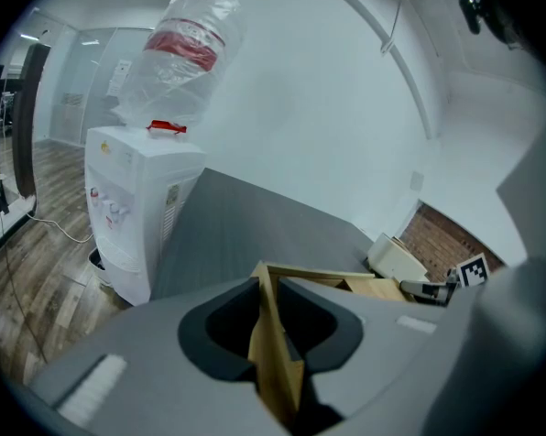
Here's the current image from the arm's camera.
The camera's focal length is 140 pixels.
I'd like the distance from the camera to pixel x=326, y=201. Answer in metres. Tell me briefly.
The image puts pixel x=326, y=201 at a depth of 0.850 m.
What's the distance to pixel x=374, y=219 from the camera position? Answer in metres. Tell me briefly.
The scene depth at pixel x=374, y=219 is 1.136 m.
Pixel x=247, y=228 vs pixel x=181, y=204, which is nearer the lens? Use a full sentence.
Measured from the camera, the closer of pixel x=247, y=228 and pixel x=181, y=204 is pixel x=247, y=228.
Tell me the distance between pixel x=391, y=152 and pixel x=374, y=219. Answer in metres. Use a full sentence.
Measured in 3D, the distance from pixel x=391, y=152 to pixel x=374, y=219 is 0.603 m.
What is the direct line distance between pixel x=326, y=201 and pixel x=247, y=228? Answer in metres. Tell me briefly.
The distance of pixel x=326, y=201 from pixel x=247, y=228 is about 0.676 m.
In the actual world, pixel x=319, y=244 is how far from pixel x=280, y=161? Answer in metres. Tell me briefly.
The straight-line distance between pixel x=319, y=244 and pixel x=280, y=161 is 0.416 m.
